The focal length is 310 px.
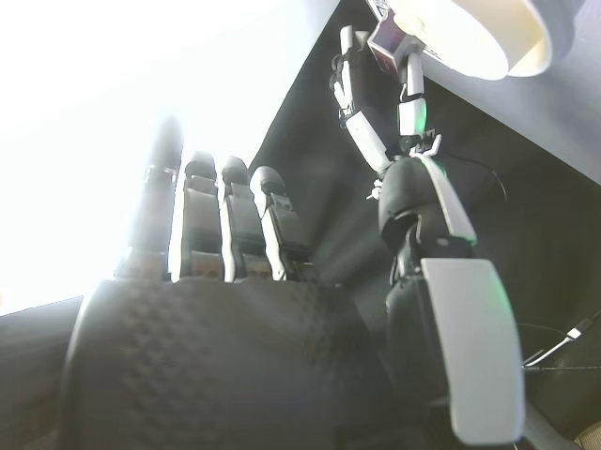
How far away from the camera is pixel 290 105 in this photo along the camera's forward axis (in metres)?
0.926

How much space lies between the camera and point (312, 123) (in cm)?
92.3
